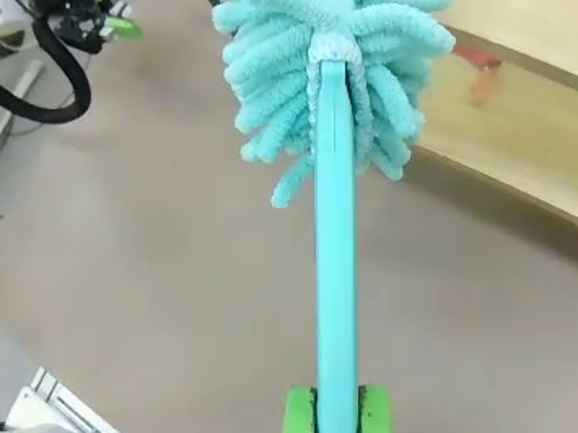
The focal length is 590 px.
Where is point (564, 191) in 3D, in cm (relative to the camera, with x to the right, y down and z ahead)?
(21.1, -2.1, 41.6)

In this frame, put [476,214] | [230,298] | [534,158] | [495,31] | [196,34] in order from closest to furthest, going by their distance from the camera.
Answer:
[495,31] → [534,158] → [476,214] → [230,298] → [196,34]

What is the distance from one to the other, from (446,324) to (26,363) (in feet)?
5.328

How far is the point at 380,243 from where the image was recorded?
0.619m

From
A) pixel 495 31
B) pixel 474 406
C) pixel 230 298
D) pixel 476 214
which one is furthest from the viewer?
pixel 230 298

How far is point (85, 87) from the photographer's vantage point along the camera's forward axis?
0.633 metres

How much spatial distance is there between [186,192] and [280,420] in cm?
29.7

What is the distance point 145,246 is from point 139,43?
0.317 metres

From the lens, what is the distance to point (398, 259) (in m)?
0.607

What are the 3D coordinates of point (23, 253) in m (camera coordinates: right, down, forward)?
(-0.377, 0.048, 0.774)

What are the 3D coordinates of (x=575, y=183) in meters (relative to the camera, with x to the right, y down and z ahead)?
(0.220, -0.028, 0.415)

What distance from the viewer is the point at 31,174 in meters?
0.812

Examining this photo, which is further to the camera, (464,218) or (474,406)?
(464,218)

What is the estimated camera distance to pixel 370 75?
0.149 m

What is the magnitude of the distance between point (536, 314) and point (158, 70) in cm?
58.0

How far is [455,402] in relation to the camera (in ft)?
1.782

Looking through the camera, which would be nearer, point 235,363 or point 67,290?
point 235,363

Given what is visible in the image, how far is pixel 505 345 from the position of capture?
1.789 feet

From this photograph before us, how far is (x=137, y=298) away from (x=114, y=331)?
50mm

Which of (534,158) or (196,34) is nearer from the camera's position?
(534,158)

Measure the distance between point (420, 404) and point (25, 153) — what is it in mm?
1972

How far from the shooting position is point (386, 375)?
57.4cm

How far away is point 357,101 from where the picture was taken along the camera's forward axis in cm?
14.4
